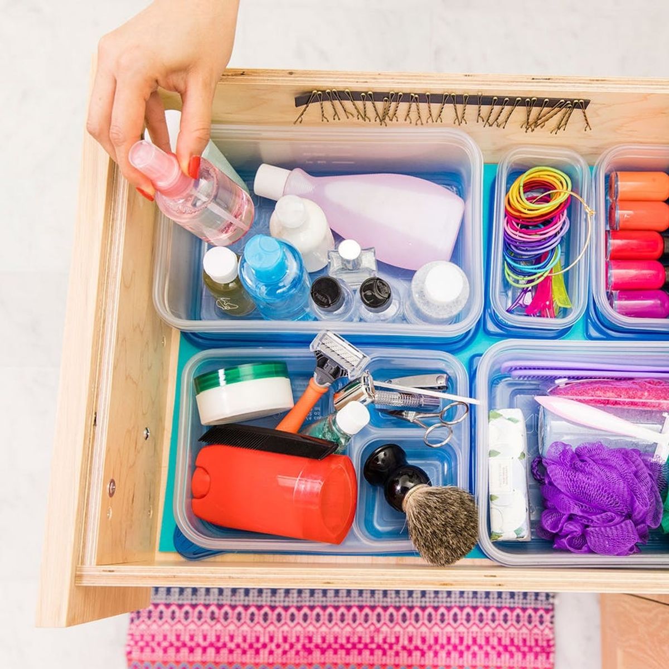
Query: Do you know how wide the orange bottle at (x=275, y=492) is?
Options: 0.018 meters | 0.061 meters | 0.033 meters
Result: 0.061 meters
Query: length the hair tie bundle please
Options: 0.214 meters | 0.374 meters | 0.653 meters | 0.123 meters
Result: 0.123 meters
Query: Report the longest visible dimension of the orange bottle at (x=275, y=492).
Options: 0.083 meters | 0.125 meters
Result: 0.125 meters
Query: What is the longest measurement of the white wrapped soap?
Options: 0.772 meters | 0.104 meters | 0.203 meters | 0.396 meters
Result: 0.104 meters
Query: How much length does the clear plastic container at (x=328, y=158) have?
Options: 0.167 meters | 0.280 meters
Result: 0.280 meters
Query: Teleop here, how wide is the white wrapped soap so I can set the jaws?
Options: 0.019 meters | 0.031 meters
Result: 0.031 meters
